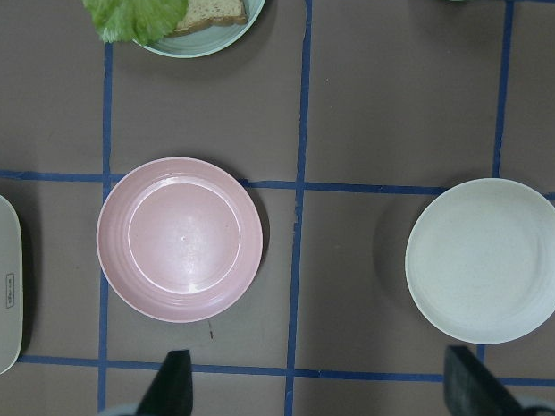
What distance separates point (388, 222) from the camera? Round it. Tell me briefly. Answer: It's about 20 inches away.
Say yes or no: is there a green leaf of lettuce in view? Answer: Yes, near the top left.
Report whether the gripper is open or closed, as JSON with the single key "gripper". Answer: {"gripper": "open"}
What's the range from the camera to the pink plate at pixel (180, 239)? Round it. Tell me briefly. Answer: I'd estimate 21 inches.
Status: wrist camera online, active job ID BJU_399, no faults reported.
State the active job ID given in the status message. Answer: The active job ID is BJU_399.
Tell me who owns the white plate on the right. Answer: I can't tell who owns the white plate from a photo.
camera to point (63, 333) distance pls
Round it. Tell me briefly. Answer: That's 21 inches.
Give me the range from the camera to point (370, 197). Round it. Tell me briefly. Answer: Around 20 inches.
